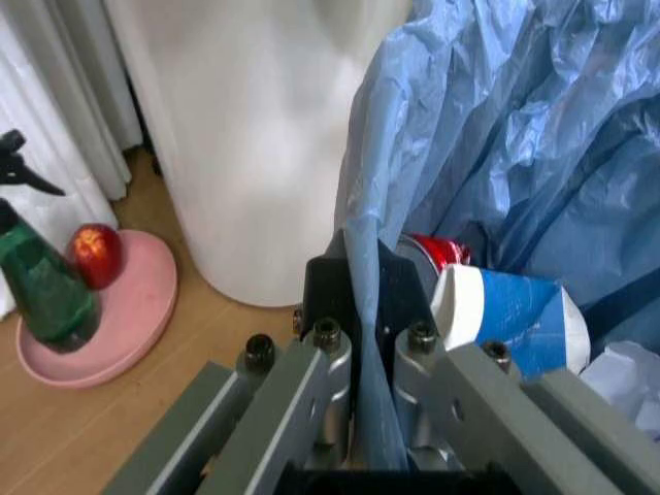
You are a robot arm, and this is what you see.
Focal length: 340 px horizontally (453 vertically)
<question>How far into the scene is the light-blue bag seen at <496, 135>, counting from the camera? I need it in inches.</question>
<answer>About 8.0in from the camera.</answer>
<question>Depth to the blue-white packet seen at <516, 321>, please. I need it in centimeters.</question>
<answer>The blue-white packet seen at <516, 321> sits about 19.9cm away.</answer>
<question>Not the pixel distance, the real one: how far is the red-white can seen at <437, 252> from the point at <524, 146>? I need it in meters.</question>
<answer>Approximately 0.068m.</answer>
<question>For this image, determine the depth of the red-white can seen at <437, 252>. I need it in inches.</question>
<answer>8.0in.</answer>
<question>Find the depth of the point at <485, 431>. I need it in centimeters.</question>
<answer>It's 6.8cm away.</answer>
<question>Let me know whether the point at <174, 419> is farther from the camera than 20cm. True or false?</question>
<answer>False</answer>
